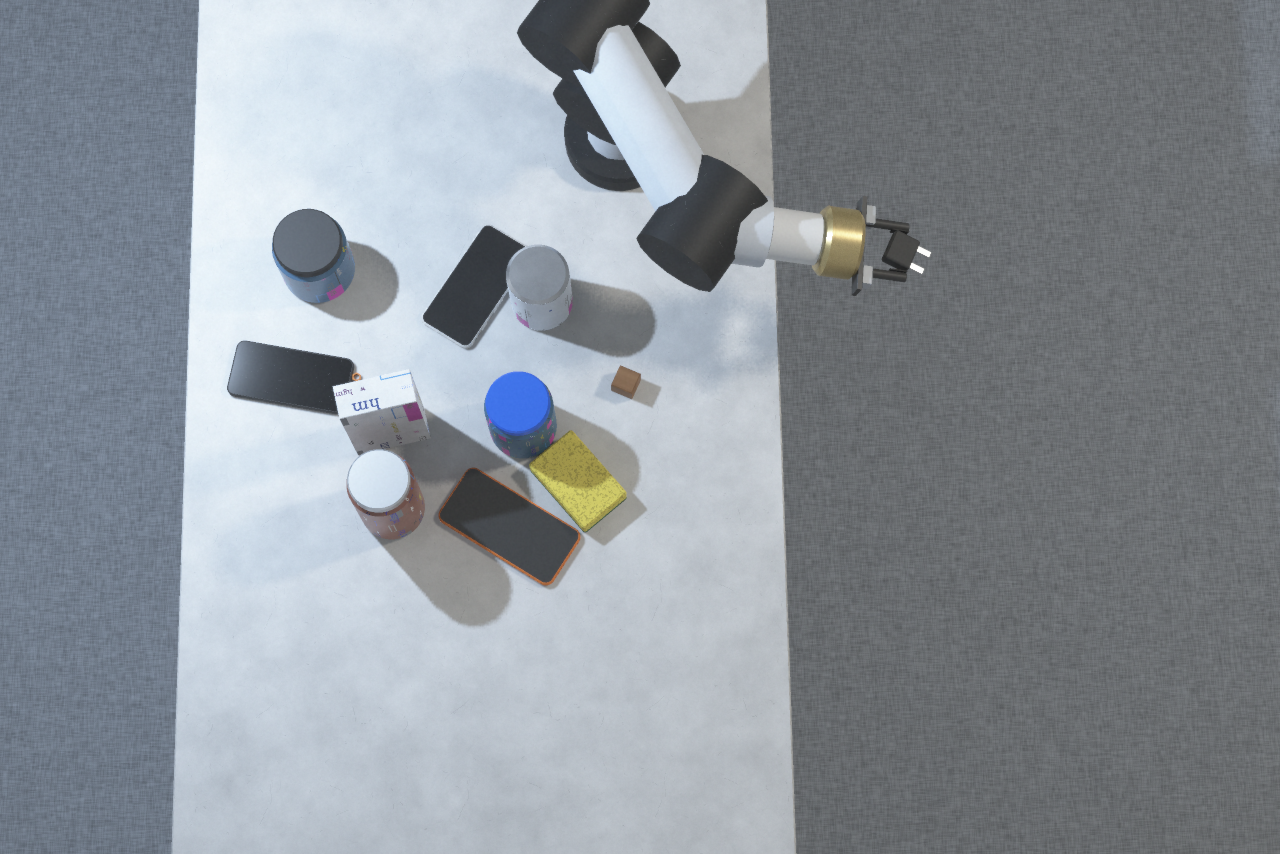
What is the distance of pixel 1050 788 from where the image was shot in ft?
11.14

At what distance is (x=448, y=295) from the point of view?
9.404ft

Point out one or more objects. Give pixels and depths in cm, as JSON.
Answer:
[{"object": "jar", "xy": [520, 414], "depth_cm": 271.9}, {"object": "box", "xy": [382, 411], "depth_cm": 267.6}]

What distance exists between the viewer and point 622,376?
2818 mm

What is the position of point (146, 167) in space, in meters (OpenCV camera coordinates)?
(-0.759, -0.399, 3.655)

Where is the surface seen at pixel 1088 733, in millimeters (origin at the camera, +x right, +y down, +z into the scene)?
(645, 441, 3417)

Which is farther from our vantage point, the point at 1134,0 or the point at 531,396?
the point at 1134,0

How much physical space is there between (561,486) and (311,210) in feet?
1.44

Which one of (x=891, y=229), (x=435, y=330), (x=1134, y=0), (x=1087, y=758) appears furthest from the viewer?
(x=1134, y=0)

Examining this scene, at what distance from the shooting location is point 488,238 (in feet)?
9.46

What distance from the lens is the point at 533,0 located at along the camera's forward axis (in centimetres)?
297.3

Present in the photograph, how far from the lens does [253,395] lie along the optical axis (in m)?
2.84

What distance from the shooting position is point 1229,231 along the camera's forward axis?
361.0cm

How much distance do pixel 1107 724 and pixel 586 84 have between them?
1.35 m

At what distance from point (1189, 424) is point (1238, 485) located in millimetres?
115

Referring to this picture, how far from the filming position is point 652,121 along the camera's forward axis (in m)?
2.59

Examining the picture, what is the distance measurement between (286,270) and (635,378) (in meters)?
0.43

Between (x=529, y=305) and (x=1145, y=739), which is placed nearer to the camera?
(x=529, y=305)
